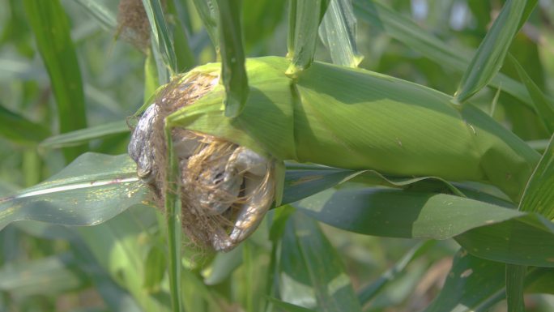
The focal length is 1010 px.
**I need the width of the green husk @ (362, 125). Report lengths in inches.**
Around 2.1 inches, I'd say.

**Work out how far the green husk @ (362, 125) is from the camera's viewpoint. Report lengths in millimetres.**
About 566 millimetres from the camera.

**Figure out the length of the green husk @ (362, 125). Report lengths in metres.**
0.210 metres.

